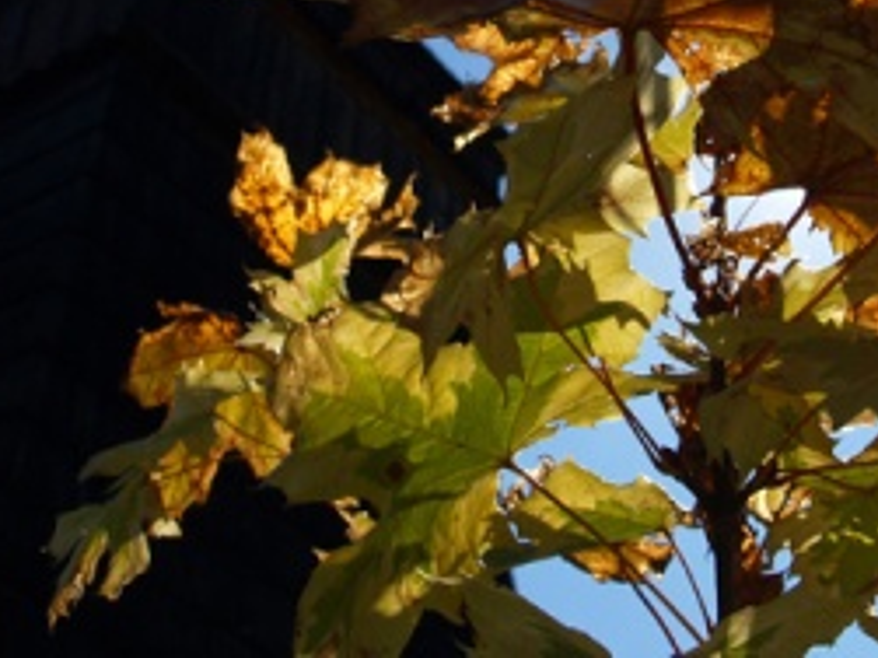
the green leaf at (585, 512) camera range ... 92.6 cm
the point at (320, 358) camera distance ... 86.1 cm
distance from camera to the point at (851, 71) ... 84.6 cm
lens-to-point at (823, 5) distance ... 84.5 cm
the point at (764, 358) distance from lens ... 84.3 cm
